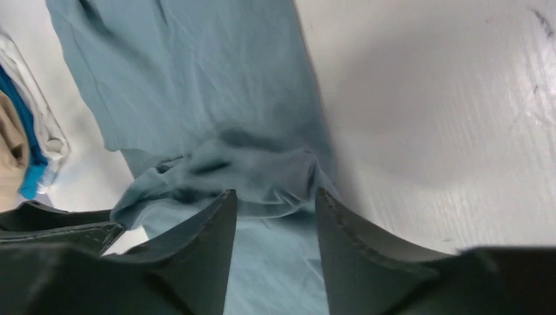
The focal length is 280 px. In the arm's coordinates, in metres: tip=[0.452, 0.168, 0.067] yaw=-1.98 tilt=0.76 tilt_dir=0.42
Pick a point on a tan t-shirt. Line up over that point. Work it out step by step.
Tan t-shirt: pixel (14, 144)
Going straight down, the gripper lands at: (301, 171)
Error right in the picture ~ -0.431 m
Error up in the picture ~ -0.060 m (as if seen from straight overhead; perspective puts the point's pixel above the landing spot)
Picture right, in the arm's axes = (cos(yaw), sin(yaw)) = (cos(-1.98), sin(-1.98)) = (-0.398, -0.917)
Picture up, in the arm's axes = (-sin(yaw), cos(yaw)) = (0.917, -0.398)
Move = error right * picture right + error up * picture up = -0.431 * (-0.398, -0.917) + (-0.060) * (0.917, -0.398) = (0.117, 0.419) m
New position = tip + move = (0.452, 0.168) + (0.117, 0.419) = (0.569, 0.587) m
Length of the move = sqrt(0.117**2 + 0.419**2) = 0.435 m
Lined up to begin with (within 0.02 m)? 0.435 >= 0.02, so no
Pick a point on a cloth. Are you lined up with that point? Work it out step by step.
Cloth: pixel (52, 142)
Going straight down, the gripper lands at: (301, 171)
Error right in the picture ~ -0.432 m
Error up in the picture ~ -0.071 m (as if seen from straight overhead; perspective puts the point's pixel above the landing spot)
Picture right, in the arm's axes = (cos(yaw), sin(yaw)) = (cos(-1.98), sin(-1.98)) = (-0.398, -0.917)
Picture up, in the arm's axes = (-sin(yaw), cos(yaw)) = (0.917, -0.398)
Move = error right * picture right + error up * picture up = -0.432 * (-0.398, -0.917) + (-0.071) * (0.917, -0.398) = (0.107, 0.424) m
New position = tip + move = (0.452, 0.168) + (0.107, 0.424) = (0.559, 0.592) m
Length of the move = sqrt(0.107**2 + 0.424**2) = 0.437 m
Lined up (within 0.02 m)? 0.437 >= 0.02, so no
